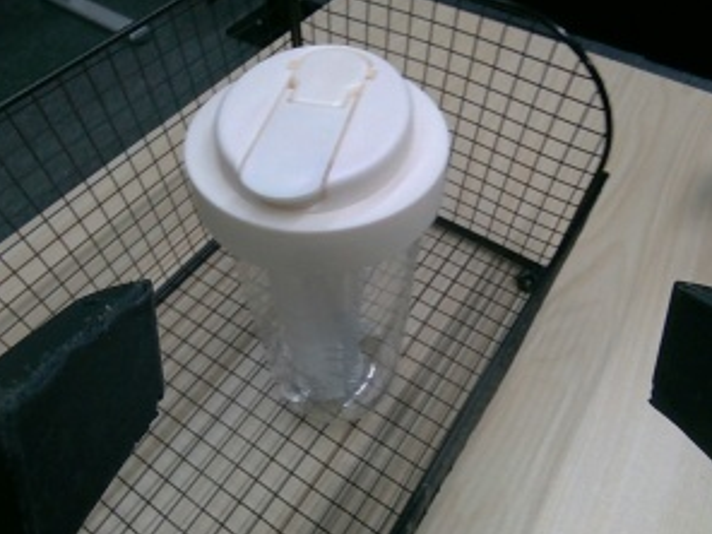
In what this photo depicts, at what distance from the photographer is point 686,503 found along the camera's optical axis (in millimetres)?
270

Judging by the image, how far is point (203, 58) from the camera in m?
1.629

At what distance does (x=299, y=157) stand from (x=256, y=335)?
8.10 inches

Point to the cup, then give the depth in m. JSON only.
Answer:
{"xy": [316, 131], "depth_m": 0.152}

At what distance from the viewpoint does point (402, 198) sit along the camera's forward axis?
150mm

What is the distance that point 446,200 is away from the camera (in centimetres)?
39.7

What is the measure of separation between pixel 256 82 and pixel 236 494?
0.213 meters

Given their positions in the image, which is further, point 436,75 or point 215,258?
point 436,75

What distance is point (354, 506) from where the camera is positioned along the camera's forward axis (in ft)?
0.891

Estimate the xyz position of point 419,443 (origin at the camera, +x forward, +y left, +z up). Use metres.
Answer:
(0.290, -0.035, -0.098)

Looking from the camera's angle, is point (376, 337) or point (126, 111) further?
point (126, 111)

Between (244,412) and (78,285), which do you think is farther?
(78,285)

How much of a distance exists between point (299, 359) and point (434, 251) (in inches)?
6.69

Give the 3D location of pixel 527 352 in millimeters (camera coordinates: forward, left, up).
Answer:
(322, -107, -53)

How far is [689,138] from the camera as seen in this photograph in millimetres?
428

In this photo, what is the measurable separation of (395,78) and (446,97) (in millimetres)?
322

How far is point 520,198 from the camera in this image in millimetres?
394

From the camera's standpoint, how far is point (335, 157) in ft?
0.477
